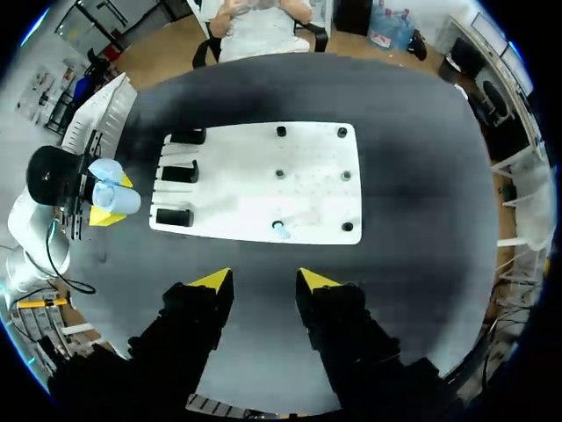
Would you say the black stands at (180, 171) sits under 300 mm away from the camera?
Yes
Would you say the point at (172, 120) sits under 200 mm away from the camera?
No
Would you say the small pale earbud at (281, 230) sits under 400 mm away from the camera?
Yes
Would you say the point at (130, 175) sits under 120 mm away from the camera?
No
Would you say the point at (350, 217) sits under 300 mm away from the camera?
Yes
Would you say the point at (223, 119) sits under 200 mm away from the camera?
No
